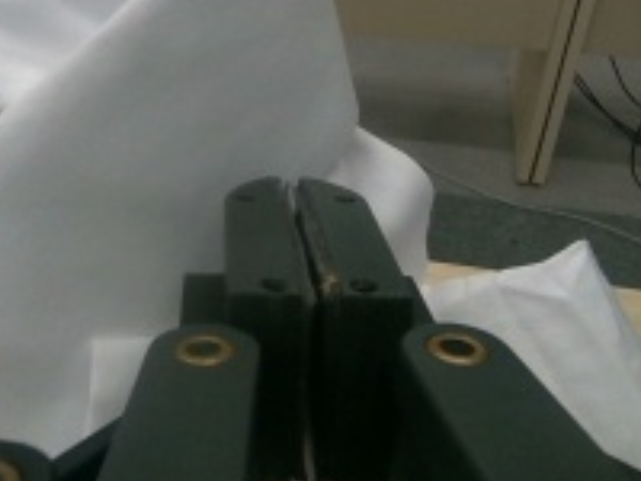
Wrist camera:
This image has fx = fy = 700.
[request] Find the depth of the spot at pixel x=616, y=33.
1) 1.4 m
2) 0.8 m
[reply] 1
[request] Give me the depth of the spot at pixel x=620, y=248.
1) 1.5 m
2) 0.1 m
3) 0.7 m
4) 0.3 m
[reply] 1
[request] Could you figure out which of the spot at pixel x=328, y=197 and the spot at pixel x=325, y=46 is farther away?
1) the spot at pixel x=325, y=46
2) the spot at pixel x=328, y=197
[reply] 1
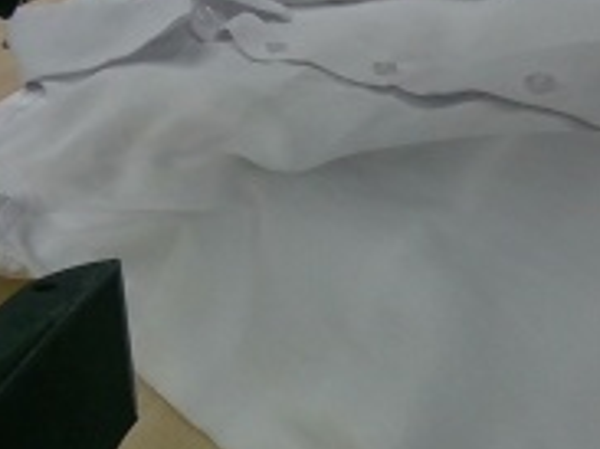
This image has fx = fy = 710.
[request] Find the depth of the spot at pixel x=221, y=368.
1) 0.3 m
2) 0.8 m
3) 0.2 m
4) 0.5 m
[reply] 3
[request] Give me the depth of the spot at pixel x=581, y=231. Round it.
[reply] 0.2 m
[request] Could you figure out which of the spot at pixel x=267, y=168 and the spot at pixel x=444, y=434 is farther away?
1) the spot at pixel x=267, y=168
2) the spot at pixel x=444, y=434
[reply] 1
